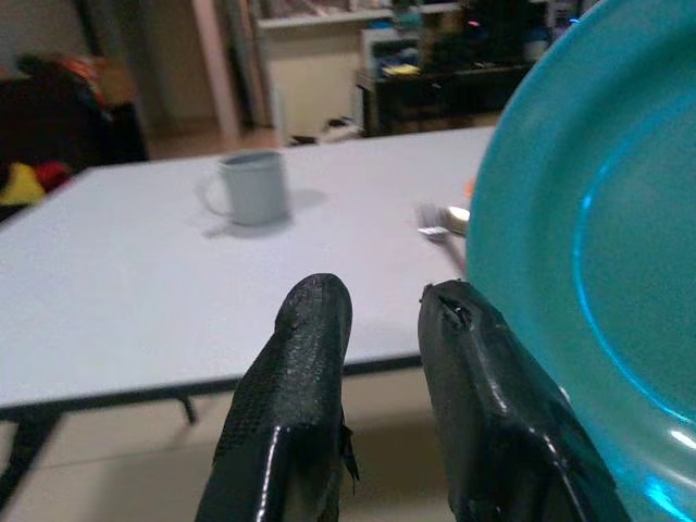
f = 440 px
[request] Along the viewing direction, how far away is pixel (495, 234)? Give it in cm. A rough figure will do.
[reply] ~15 cm.
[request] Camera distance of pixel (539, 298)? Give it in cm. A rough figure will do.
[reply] ~15 cm.
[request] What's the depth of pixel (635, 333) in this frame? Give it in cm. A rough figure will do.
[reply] ~14 cm.
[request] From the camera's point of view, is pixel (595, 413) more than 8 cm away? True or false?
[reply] True.
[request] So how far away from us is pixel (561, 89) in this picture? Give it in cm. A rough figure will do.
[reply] ~14 cm.
